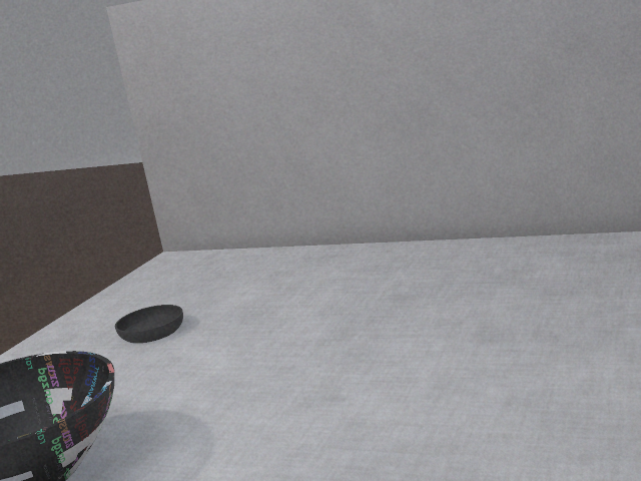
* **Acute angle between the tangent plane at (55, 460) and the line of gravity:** 34 degrees
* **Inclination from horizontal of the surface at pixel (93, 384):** 62 degrees
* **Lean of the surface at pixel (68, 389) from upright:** 32 degrees
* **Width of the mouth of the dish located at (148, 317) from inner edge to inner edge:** 6.4 cm
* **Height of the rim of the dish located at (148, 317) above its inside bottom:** 1.1 cm
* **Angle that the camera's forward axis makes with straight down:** 74 degrees
